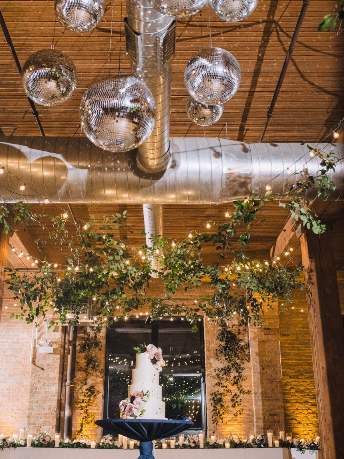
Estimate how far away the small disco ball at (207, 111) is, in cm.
313.9
